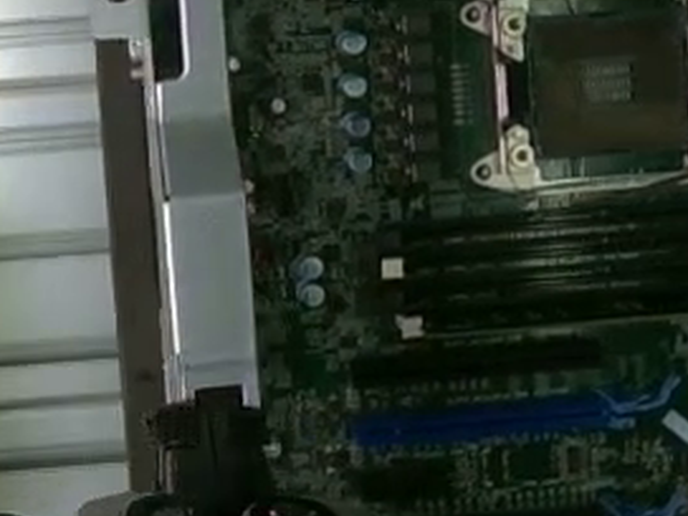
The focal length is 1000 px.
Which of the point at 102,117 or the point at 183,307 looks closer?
the point at 183,307

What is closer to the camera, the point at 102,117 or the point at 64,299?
the point at 102,117

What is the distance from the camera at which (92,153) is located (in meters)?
0.358

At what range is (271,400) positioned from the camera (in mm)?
365

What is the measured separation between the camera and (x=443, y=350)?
14.71 inches

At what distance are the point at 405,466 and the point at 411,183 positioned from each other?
0.102 meters

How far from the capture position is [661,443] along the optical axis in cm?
39.7

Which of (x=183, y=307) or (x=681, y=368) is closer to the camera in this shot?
(x=183, y=307)

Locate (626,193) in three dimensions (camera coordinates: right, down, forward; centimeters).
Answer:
(9.9, -2.4, 38.0)

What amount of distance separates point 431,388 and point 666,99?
0.437ft

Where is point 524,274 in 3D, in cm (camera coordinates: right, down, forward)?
(6.3, 0.5, 37.6)

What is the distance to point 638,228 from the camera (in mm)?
382

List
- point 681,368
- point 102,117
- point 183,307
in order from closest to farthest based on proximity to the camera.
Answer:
point 183,307
point 102,117
point 681,368

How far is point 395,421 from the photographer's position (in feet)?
1.226

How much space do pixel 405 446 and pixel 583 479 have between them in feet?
0.218

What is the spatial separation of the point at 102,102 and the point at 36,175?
4.1 centimetres

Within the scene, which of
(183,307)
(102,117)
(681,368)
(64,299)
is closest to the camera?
(183,307)

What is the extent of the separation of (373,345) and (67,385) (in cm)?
11.4

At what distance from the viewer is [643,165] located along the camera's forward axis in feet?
1.246

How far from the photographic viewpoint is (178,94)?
21.2 centimetres

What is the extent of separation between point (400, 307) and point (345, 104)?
0.073 metres

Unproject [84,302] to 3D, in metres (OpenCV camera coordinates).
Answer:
(-0.096, 0.017, 0.365)

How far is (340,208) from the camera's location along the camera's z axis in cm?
35.9
